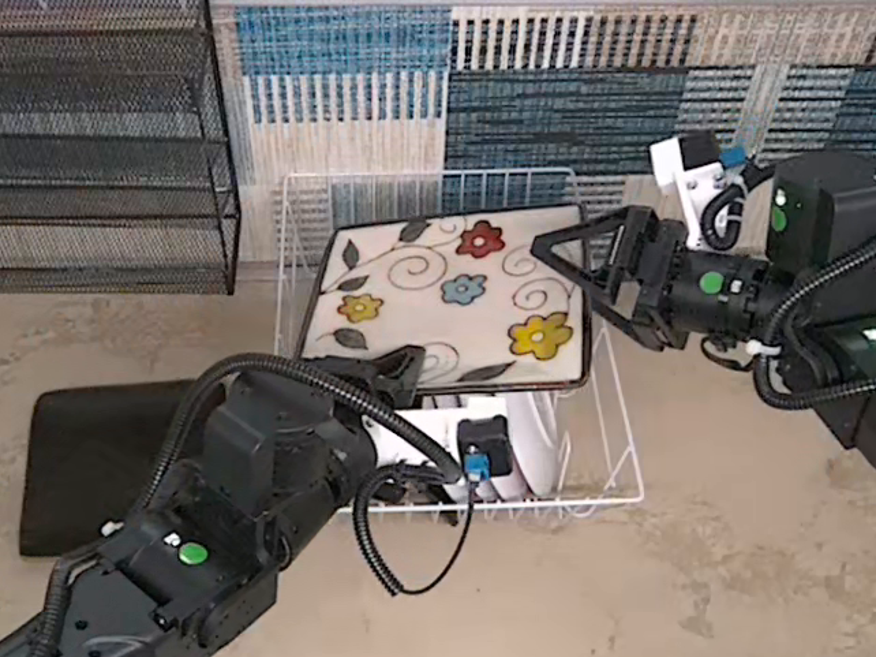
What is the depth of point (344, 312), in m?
0.793
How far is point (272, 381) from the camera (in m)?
0.570
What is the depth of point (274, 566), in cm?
57.7
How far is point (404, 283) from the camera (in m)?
0.810
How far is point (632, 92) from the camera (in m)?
1.094
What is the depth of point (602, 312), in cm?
79.0
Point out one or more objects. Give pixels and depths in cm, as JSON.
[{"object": "black mesh shelf rack", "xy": [21, 138], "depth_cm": 112.5}]
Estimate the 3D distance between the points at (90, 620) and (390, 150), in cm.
74.2
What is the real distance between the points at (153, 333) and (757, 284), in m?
0.703
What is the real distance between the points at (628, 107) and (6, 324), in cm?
74.8
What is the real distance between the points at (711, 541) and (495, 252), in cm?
39.1
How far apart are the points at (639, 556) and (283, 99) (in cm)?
59.1
